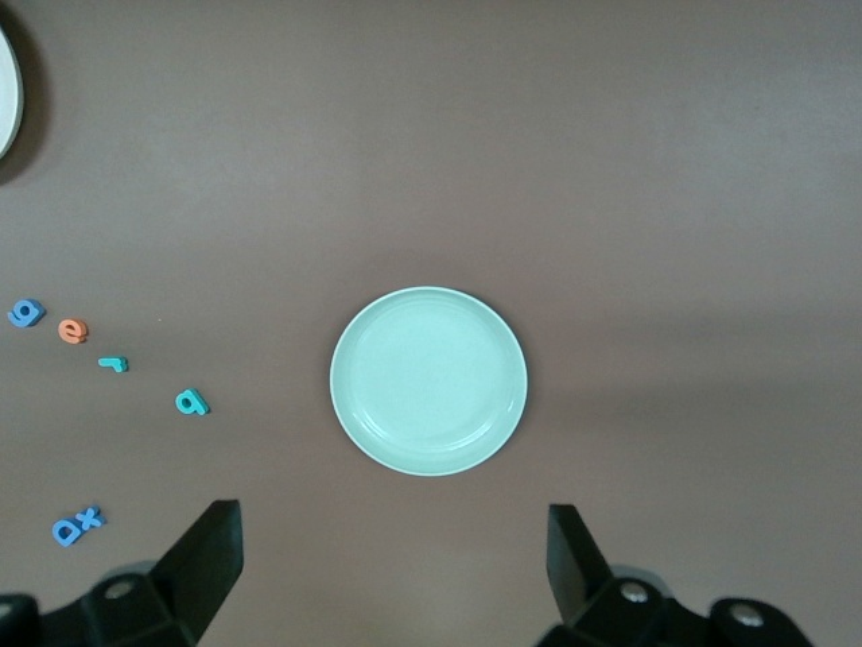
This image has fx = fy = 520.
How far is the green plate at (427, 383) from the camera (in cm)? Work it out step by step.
Physical size ≈ 19.9 cm
Opposite edges: (330, 381), (528, 381)
Apparent size = 528 - 330 = 198 px
Distance = focal length * physical size / apparent size = 520 * 19.9 / 198 = 52.3 cm
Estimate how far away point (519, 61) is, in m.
0.481
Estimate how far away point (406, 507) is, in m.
0.578
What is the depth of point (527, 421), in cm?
54.9
